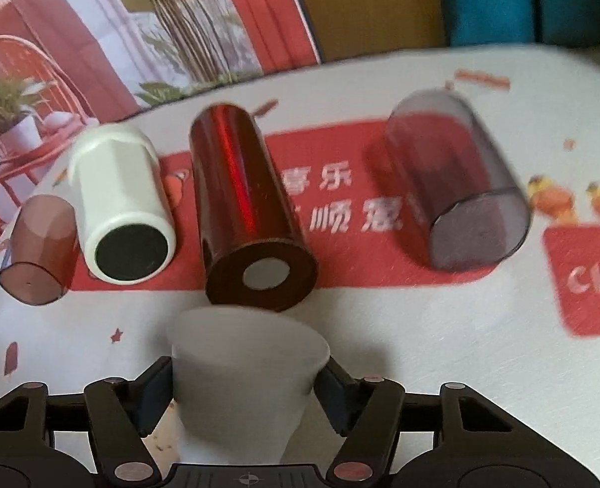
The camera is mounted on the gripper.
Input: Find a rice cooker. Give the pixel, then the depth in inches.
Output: The camera can't see the rice cooker from here.
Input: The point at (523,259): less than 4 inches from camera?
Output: Nope
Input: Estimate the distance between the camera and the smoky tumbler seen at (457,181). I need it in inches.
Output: It's 6.7 inches away.
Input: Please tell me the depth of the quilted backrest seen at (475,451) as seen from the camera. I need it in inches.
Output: This photo doesn't show any quilted backrest.
